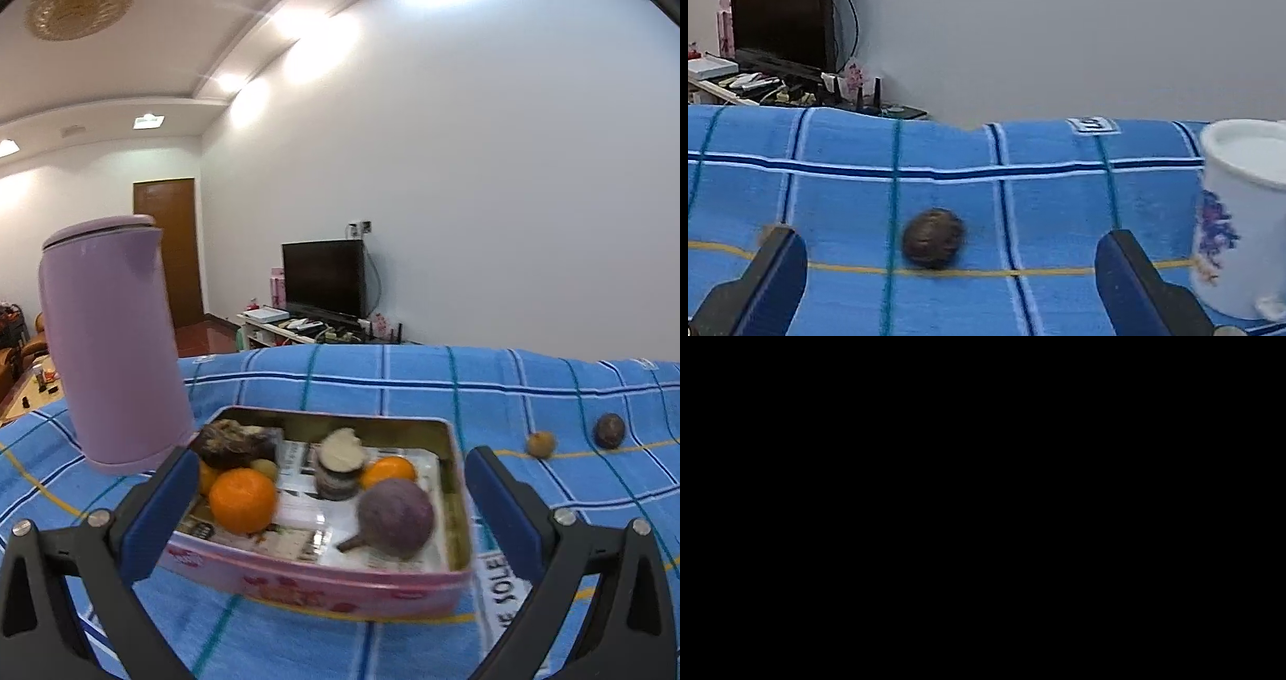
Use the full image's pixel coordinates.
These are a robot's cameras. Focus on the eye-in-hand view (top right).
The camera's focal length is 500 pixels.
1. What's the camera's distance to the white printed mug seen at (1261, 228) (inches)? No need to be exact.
I'd say 8 inches.
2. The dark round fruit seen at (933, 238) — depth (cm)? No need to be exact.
That's 30 centimetres.
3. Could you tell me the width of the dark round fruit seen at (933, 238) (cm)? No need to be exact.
It measures about 4 centimetres.
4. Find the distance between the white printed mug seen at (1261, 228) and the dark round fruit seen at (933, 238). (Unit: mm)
approx 191 millimetres
